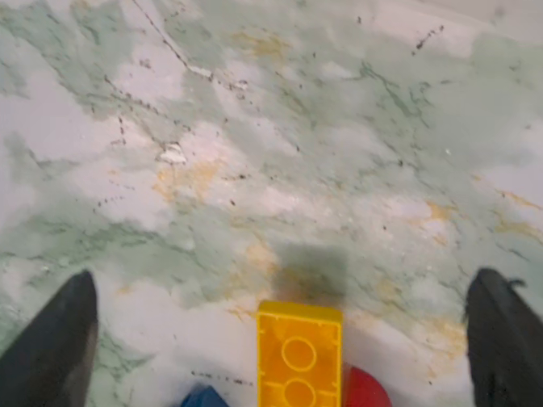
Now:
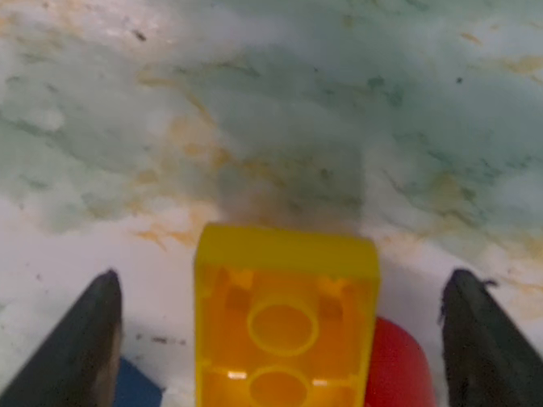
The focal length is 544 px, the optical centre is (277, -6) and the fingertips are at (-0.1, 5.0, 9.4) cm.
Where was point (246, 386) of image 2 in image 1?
[282, 391]
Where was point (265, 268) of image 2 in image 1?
[291, 319]
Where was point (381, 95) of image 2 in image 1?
[347, 235]
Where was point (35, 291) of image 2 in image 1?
[172, 346]
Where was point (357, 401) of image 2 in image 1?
[339, 406]
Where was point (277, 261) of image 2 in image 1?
[297, 316]
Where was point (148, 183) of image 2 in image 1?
[234, 281]
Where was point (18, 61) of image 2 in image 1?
[175, 214]
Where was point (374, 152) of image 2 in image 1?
[347, 266]
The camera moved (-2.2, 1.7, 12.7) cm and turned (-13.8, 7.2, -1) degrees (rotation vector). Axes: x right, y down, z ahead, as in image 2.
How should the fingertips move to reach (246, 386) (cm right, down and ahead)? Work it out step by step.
Same point in image 1: (282, 391)
Lens distortion: small, but non-square pixels can throw off triangulation
Depth by eye ≈ 10.3 cm
Right of the camera ≈ -0.6 cm
Down from the camera ≈ 7.0 cm
From the fingertips = (right, down, depth) − fingertips = (-0.6, 7.0, 10.3) − (-0.1, 5.0, 9.4) = (-0.5, 2.0, 0.9) cm
Between the fingers? no
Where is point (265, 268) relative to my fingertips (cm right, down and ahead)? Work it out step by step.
Same point in image 1: (291, 319)
Lens distortion: small, but non-square pixels can throw off triangulation
Depth by eye ≈ 9.3 cm
Right of the camera ≈ -0.2 cm
Down from the camera ≈ 4.4 cm
From the fingertips = (right, down, depth) − fingertips = (-0.2, 4.4, 9.3) − (-0.1, 5.0, 9.4) = (-0.1, -0.6, -0.1) cm
Between the fingers? yes
